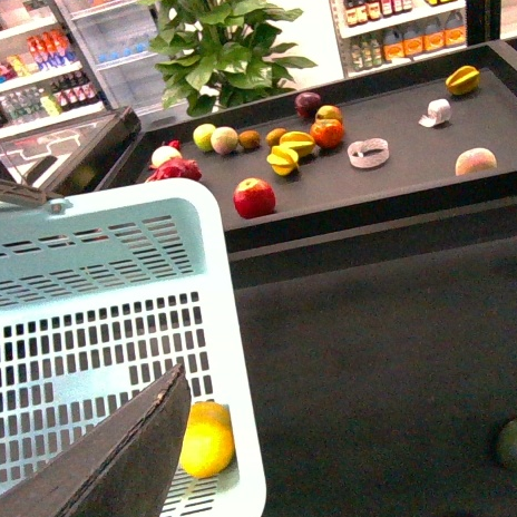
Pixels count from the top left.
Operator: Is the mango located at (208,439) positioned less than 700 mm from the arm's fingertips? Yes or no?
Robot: Yes
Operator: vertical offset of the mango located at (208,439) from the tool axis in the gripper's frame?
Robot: Down 281 mm
